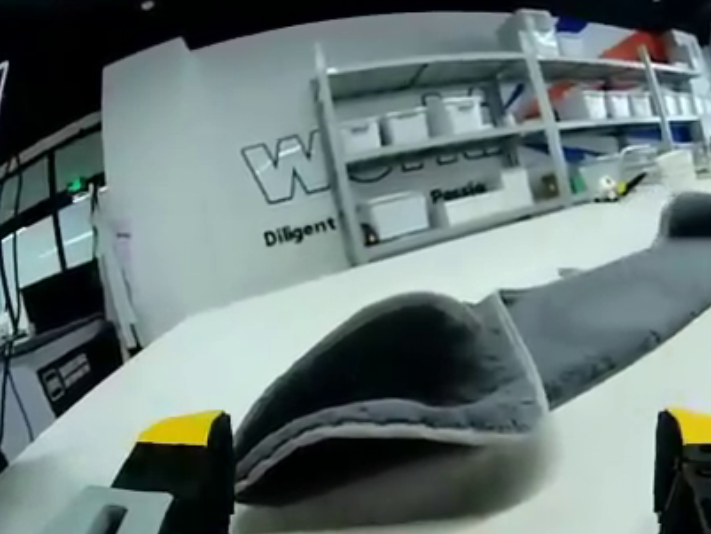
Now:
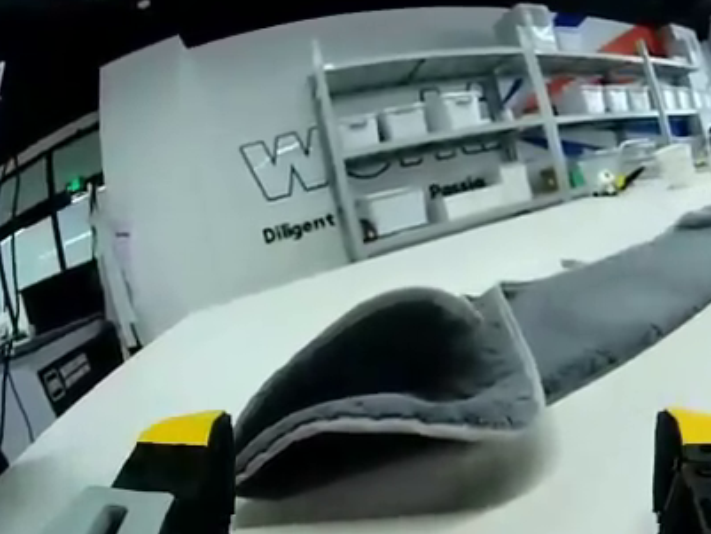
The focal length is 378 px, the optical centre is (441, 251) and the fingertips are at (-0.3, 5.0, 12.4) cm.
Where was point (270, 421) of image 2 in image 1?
[273, 427]
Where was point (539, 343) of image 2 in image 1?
[539, 349]
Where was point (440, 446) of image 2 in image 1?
[446, 450]
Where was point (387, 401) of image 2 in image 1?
[392, 407]
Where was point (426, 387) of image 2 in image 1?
[429, 393]
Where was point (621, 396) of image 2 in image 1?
[623, 400]
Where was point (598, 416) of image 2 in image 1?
[600, 419]
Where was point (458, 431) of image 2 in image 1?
[464, 436]
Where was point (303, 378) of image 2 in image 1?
[304, 384]
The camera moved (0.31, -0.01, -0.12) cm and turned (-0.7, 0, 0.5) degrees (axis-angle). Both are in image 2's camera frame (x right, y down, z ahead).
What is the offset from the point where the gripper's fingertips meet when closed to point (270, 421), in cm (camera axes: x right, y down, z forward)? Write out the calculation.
Same point in image 1: (273, 427)
Lens distortion: too large to triangulate
Depth by eye: about 15.5 cm
Right of the camera: about -8.2 cm
Down from the camera: about 8.2 cm
From the fingertips = (right, down, depth) - fingertips = (-8.2, 8.2, 15.5) - (-0.3, 5.0, 12.4) = (-7.9, 3.2, 3.1) cm
Between the fingers? no
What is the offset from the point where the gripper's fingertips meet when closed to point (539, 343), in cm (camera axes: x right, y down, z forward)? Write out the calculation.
Same point in image 1: (539, 349)
Lens distortion: small
With the camera's turn undone = (539, 349) rotated by (0.7, 0, -0.5) degrees = (540, 343)
Disparity in x = 540 - 539 = 1 px, too small to triangulate
Depth by eye: about 23.7 cm
Right of the camera: about 6.5 cm
Down from the camera: about 6.0 cm
From the fingertips = (right, down, depth) - fingertips = (6.5, 6.0, 23.7) - (-0.3, 5.0, 12.4) = (6.8, 1.0, 11.3) cm
Between the fingers? no
